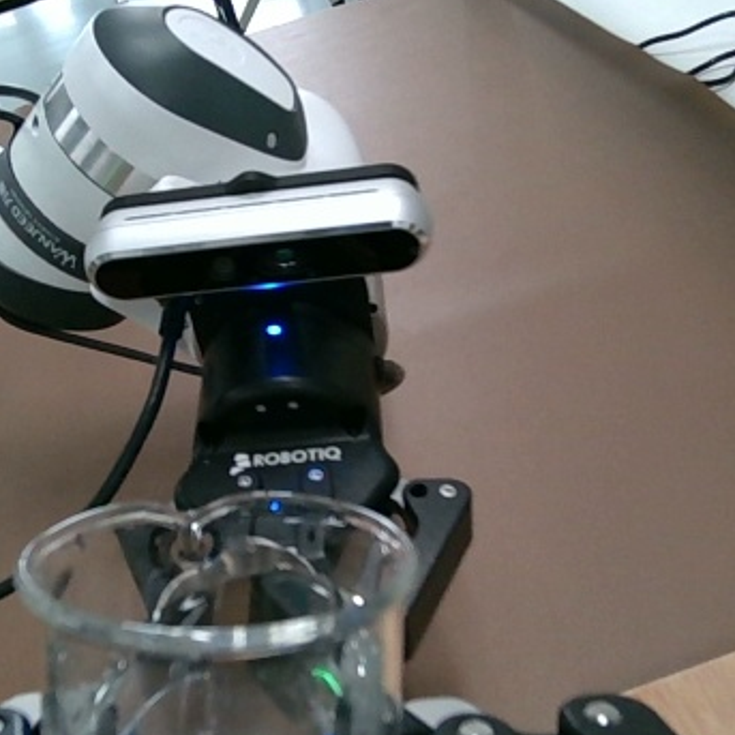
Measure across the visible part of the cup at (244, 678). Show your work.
Real size ≈ 5.2 cm
Endpoints: (48, 683), (399, 675)
Size in pixels = √((399 − 48)² + (683 − 675)²) = 351 px
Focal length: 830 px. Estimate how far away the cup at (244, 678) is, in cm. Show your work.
Depth = focal length × real size ÷ size in pixels = 830 × 5.2 ÷ 351 = 12.3 cm
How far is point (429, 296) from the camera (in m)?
0.595
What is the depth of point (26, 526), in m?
0.515
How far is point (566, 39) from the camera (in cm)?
89.4
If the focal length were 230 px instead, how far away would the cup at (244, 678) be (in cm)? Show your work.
Depth = focal length × real size ÷ size in pixels = 230 × 5.2 ÷ 351 = 3.4 cm
